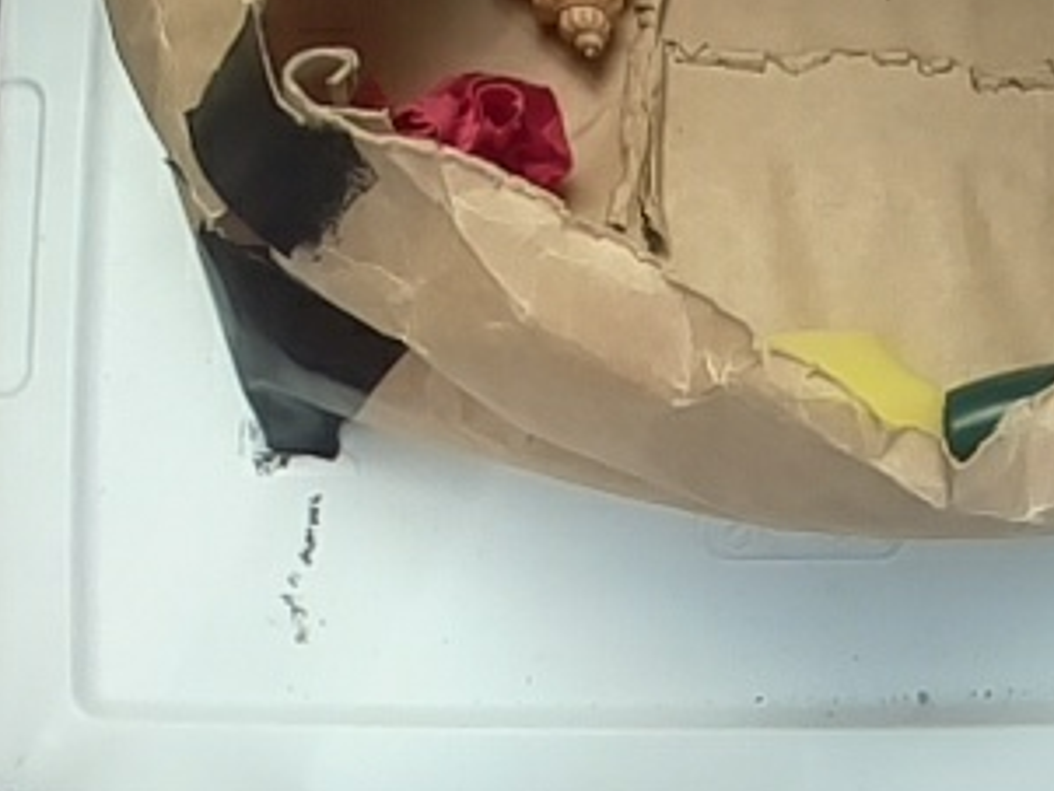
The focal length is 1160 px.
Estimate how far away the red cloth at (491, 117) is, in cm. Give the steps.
Real size ≈ 3.3 cm
Opposite edges: (423, 91), (567, 146)
Apparent size = √((567 − 423)² + (146 − 91)²) = 154 px
Distance = focal length × real size ÷ apparent size = 1160 × 3.3 ÷ 154 = 24.9 cm
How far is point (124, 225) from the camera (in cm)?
28.9
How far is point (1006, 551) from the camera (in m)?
0.275
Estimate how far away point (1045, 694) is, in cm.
27.3
